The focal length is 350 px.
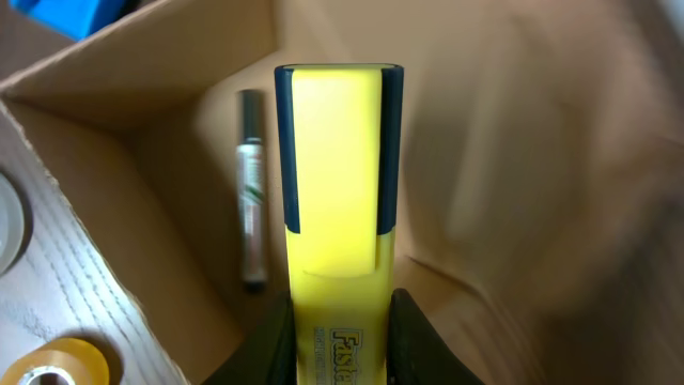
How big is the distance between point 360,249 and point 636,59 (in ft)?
1.115

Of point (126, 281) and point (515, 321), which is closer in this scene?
point (126, 281)

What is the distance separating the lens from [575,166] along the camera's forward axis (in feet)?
0.901

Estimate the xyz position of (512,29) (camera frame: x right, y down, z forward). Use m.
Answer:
(0.136, -0.127, 0.270)

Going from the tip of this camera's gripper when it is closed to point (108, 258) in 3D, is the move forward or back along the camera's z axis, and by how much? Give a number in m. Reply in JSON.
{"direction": "forward", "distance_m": 0.052}

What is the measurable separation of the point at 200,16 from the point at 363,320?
0.154 m

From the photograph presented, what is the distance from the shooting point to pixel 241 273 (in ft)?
0.797

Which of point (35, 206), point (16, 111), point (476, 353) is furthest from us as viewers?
point (476, 353)

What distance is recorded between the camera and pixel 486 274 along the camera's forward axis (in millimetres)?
266

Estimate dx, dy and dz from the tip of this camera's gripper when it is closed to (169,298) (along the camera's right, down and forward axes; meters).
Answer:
(-0.086, 0.020, 0.081)

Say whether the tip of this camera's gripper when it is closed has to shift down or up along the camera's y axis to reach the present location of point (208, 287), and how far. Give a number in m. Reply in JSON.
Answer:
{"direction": "down", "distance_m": 0.031}

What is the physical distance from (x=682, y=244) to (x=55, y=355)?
47.4cm

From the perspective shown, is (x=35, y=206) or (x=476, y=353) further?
(x=476, y=353)

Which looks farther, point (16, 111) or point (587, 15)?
point (587, 15)

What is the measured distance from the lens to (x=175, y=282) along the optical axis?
192mm

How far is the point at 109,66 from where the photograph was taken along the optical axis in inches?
6.26

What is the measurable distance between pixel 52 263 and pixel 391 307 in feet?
0.842

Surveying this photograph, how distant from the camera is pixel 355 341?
0.256 feet

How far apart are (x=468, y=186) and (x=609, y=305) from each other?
0.154 meters

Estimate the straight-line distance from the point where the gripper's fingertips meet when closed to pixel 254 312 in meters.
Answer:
0.168

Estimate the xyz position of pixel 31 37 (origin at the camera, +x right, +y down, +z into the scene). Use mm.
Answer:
(-207, -103, 232)

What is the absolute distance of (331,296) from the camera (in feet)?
0.247

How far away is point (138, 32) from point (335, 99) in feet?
0.431

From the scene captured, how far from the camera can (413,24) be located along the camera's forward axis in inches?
10.26

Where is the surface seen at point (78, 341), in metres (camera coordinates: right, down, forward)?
(-0.176, 0.102, 0.231)

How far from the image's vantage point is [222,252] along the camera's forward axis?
0.794 feet

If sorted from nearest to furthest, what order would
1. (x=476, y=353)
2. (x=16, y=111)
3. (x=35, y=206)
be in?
(x=16, y=111), (x=35, y=206), (x=476, y=353)
